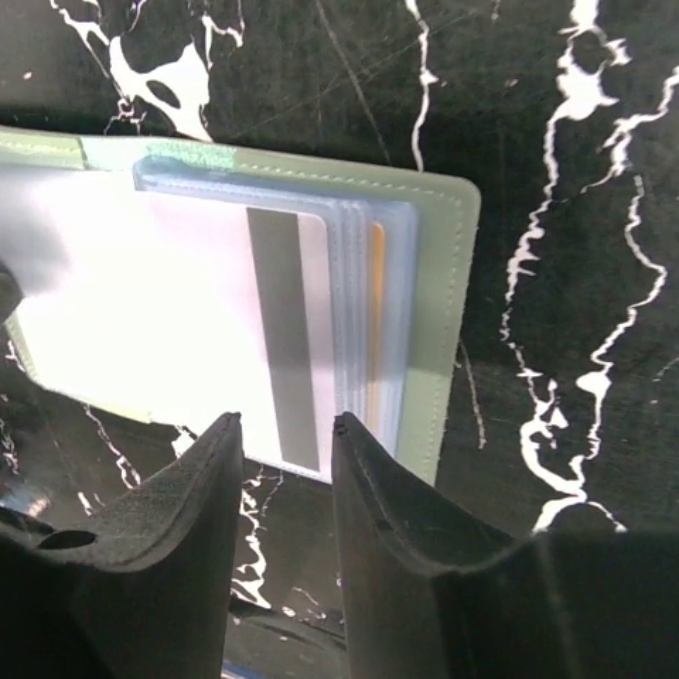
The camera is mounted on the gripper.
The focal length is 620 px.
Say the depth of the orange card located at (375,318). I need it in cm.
approx. 15.2 cm
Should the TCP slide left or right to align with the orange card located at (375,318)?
right
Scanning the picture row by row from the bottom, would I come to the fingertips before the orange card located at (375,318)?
yes
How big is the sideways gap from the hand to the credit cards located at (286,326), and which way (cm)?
0.7 cm right
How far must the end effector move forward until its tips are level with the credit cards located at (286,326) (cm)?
approx. 2.8 cm
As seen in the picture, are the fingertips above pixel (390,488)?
yes
